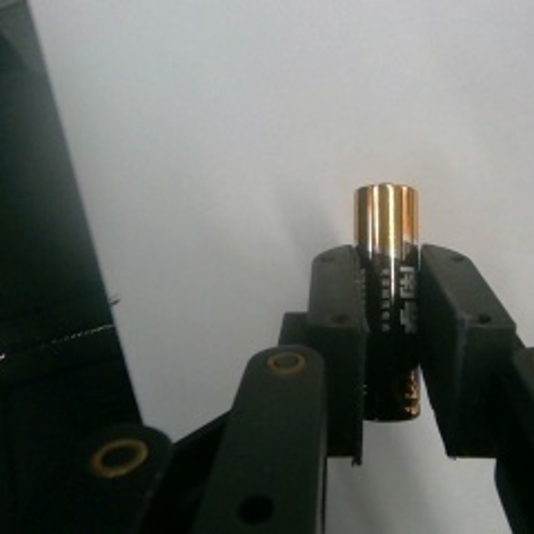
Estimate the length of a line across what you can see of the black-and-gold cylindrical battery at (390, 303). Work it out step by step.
Actual size ≈ 5.1 cm
Opposite edges: (385, 183), (395, 419)
Size in the image = √((395 - 385)² + (419 - 183)²) = 236 px
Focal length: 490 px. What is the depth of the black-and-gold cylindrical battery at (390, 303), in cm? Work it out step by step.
Distance = focal length × actual size / size in the image = 490 × 5.1 / 236 = 10.6 cm
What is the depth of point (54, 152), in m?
0.18
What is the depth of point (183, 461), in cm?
6.2
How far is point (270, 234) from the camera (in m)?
0.16
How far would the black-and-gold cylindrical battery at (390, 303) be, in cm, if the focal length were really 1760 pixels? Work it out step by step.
Distance = focal length × actual size / size in the image = 1760 × 5.1 / 236 = 38.0 cm
